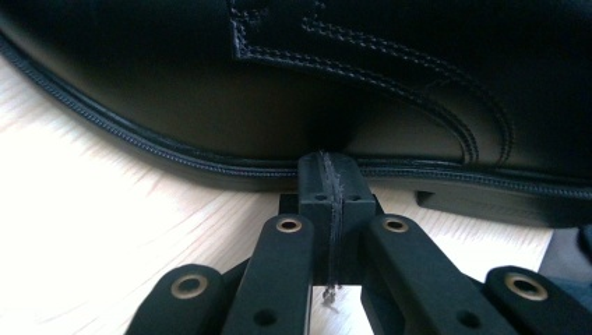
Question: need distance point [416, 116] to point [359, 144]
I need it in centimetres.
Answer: 1.9

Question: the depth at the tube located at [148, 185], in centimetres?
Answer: Not visible

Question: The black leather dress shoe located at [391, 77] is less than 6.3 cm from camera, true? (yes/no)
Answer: No

